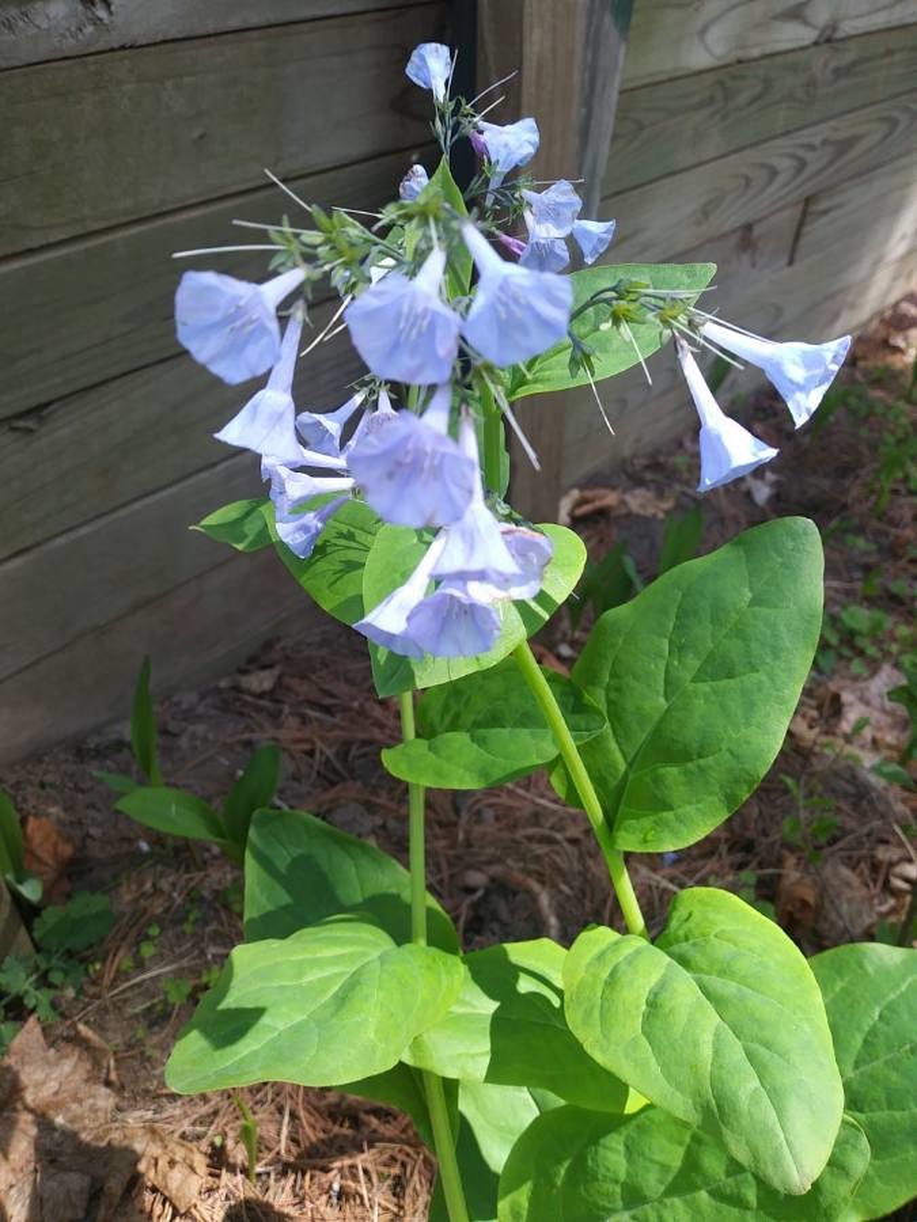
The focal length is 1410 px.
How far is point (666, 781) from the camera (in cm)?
29.1
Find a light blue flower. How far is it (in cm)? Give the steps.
Position in the image: (474, 531)
Endpoints: (465, 413), (478, 579)
Size in pixels = √((478 − 465)² + (579 − 413)²) = 167 px
Actual size ≈ 2.5 cm
Distance from the camera = focal length × actual size / size in pixels = 1410 × 2.5 / 167 = 21.1 cm
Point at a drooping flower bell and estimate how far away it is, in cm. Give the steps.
Position in the image: (272, 408)
Endpoints: (258, 452), (299, 310)
Size in pixels = √((299 − 258)² + (452 − 310)²) = 148 px
Actual size ≈ 2.4 cm
Distance from the camera = focal length × actual size / size in pixels = 1410 × 2.4 / 148 = 22.9 cm
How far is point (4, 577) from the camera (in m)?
0.393
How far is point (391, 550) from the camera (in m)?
0.248
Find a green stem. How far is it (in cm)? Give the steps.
Position in the image: (582, 788)
Endpoints: (522, 644), (644, 937)
Size in pixels = √((644 − 522)² + (937 − 644)²) = 317 px
Actual size ≈ 6.3 cm
Distance from the camera = focal length × actual size / size in pixels = 1410 × 6.3 / 317 = 28.0 cm
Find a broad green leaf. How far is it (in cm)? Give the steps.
Position in the image: (700, 683)
Endpoints: (616, 843), (792, 517)
Size in pixels = √((792 − 616)² + (843 − 517)²) = 370 px
Actual size ≈ 7.6 cm
Distance from the camera = focal length × actual size / size in pixels = 1410 × 7.6 / 370 = 29.0 cm
